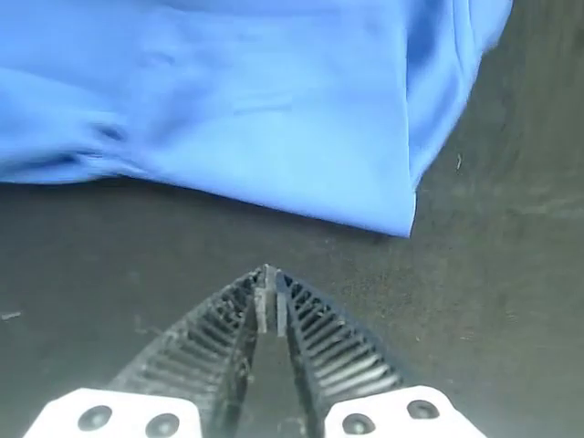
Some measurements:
> Find the distance between the surface at [37, 257] and the camera. I need it in mm.
Somewhere near 202 mm.
> The surface at [359, 382] — depth? I need it in mm.
I'd estimate 85 mm.
> If I'm looking through this camera, how far away is the surface at [450, 75]? I need it in mm.
Around 187 mm.
> Tell me how far into the scene the surface at [427, 302] sits, measured from the camera. I need it in mm.
204 mm or so.
> In this picture, how far from the camera is the surface at [55, 212]? I need it in mm.
I'd say 199 mm.
> Can you estimate how far the surface at [359, 382] is from the surface at [450, 75]? I need it in mm.
roughly 153 mm
> Would you say the surface at [337, 422] or the surface at [505, 396] is farther from the camera?
That's the surface at [505, 396].
